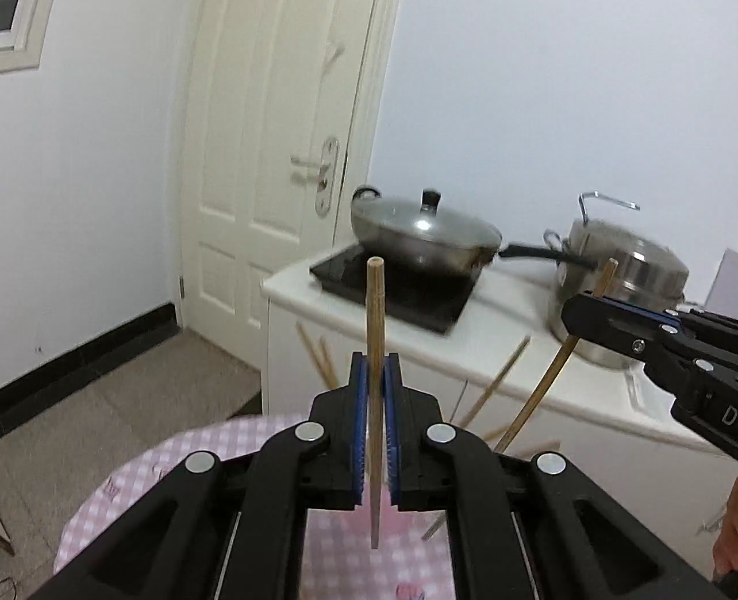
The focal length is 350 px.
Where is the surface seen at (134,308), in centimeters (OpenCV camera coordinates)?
(-113.9, 6.3, 145.7)

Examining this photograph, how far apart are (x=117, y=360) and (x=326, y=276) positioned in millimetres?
1343

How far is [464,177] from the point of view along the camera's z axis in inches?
34.45

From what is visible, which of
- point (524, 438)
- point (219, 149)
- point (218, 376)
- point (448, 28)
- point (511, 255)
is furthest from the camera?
point (218, 376)

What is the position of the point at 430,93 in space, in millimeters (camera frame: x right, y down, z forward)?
(164, -547, 825)

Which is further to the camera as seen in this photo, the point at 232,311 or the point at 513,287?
the point at 232,311

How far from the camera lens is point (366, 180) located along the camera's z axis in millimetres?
998

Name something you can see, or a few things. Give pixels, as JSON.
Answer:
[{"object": "wooden chopstick", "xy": [375, 323]}, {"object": "pink checked table", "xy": [143, 487]}]

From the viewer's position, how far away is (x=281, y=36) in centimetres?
92.5

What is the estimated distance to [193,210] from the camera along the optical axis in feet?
4.52

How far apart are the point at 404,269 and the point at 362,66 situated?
63.2 cm

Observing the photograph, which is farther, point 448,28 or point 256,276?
point 256,276

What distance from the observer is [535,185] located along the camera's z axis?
801 mm

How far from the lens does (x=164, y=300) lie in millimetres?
1623

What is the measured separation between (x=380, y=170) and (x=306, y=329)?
1.844 ft

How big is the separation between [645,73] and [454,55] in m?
0.52

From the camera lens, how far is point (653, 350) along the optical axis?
0.295 feet

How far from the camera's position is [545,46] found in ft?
2.12
